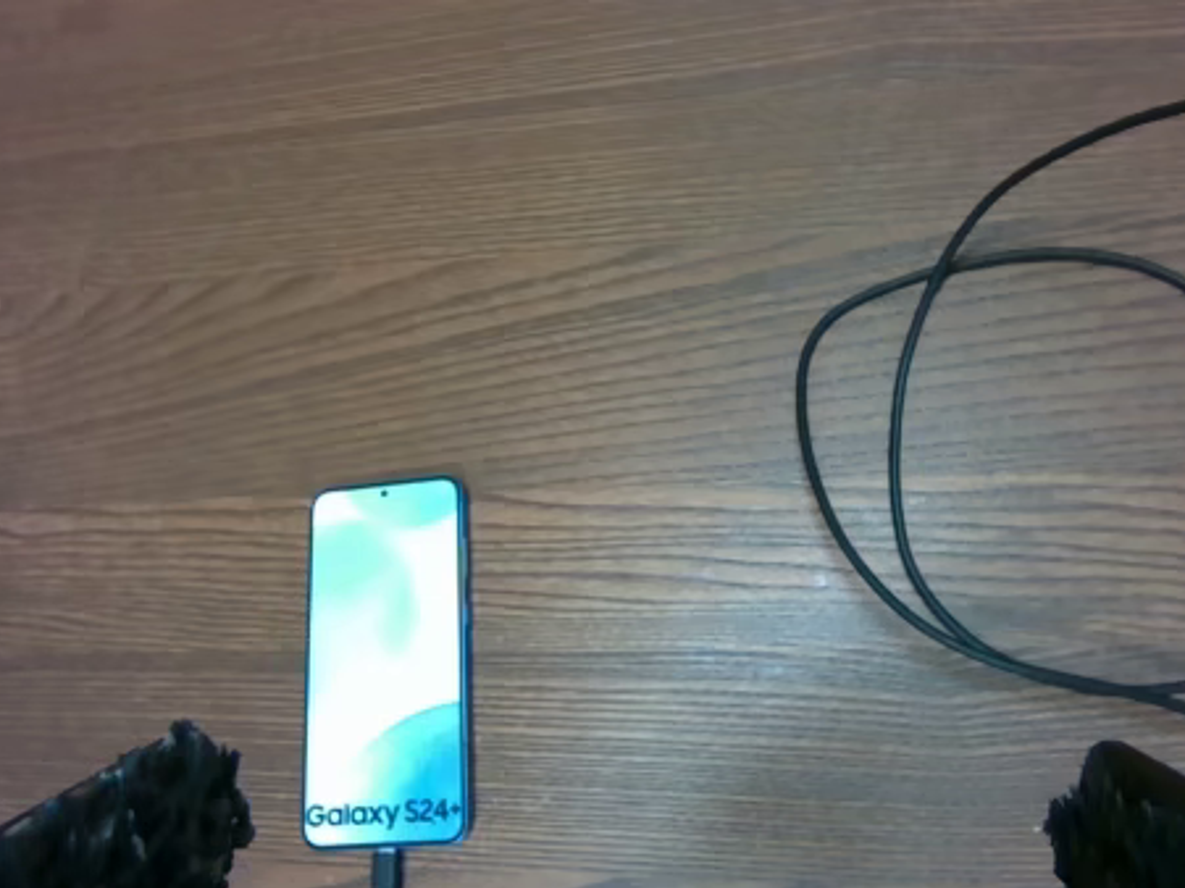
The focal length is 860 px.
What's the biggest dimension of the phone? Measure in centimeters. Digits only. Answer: 15.6
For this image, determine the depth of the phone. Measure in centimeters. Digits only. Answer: 36.1
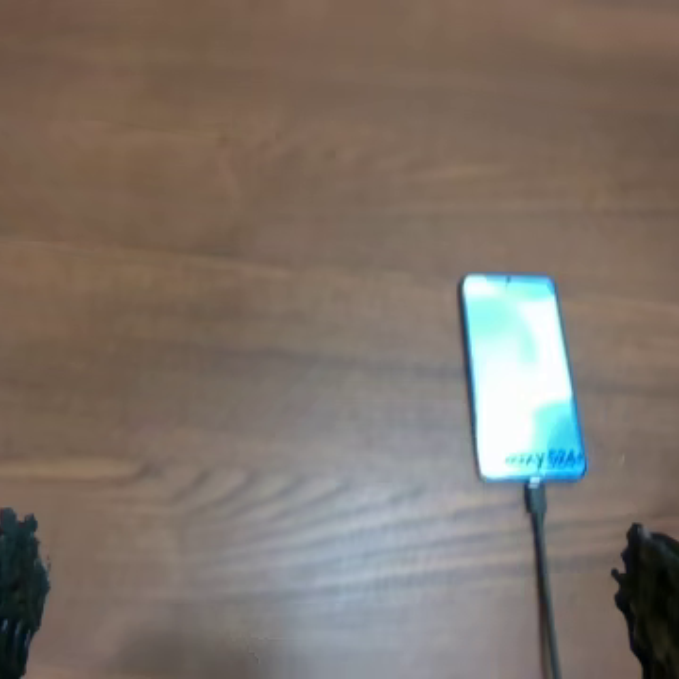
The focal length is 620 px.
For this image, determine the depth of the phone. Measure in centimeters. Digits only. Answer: 42.3
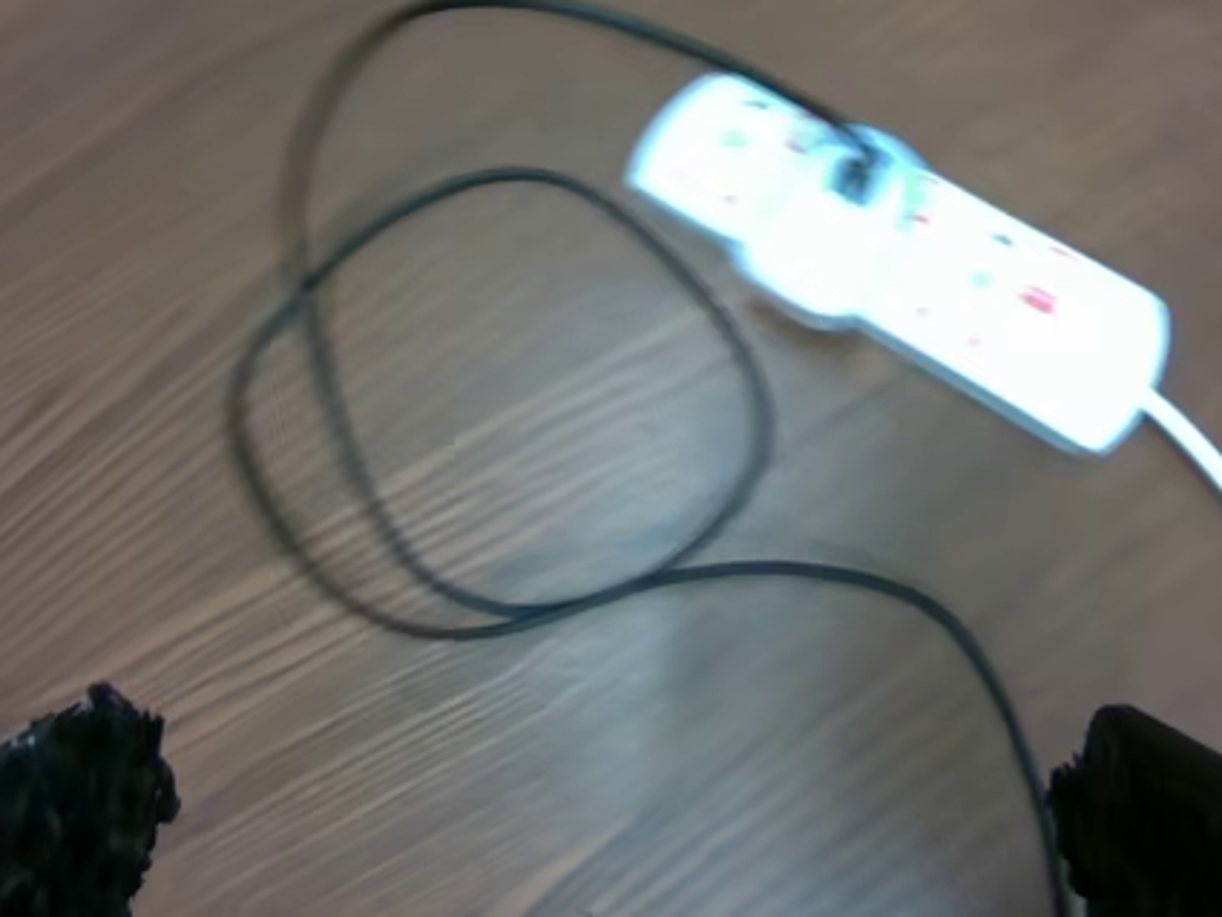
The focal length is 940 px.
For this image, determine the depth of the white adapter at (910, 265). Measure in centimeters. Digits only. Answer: 35.1
